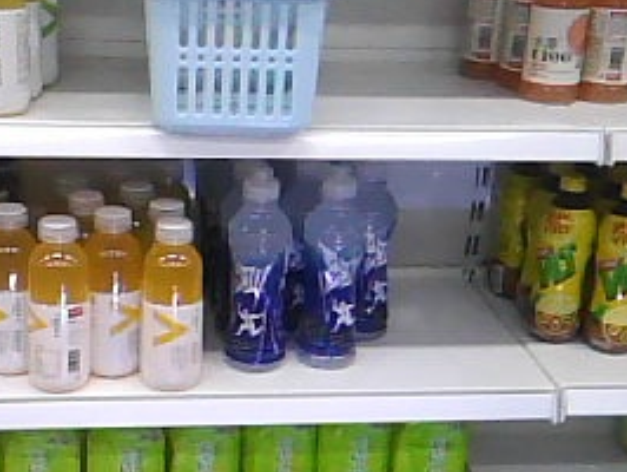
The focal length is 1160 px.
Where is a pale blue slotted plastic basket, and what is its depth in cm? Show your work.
Location: (232, 31)
Edges: (143, 19), (325, 24)
Apparent size = sqrt((325 - 143)**2 + (24 - 19)**2) = 182 px
Physical size ~ 16.6 cm
Distance from the camera = focal length * physical size / apparent size = 1160 * 16.6 / 182 = 105.8 cm
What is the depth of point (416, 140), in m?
1.17
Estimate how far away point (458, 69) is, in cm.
142.4
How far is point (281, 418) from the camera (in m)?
1.27
